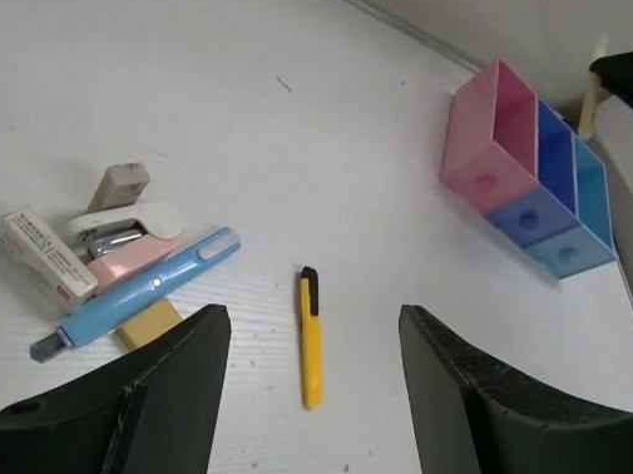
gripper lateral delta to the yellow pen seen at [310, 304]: Left: 1.0 centimeters
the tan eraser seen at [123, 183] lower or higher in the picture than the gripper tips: Higher
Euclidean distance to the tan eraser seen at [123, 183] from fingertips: 16.3 centimeters
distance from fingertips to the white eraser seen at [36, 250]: 17.3 centimeters
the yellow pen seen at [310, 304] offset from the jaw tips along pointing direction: 12.0 centimeters
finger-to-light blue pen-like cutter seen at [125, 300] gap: 17.4 centimeters
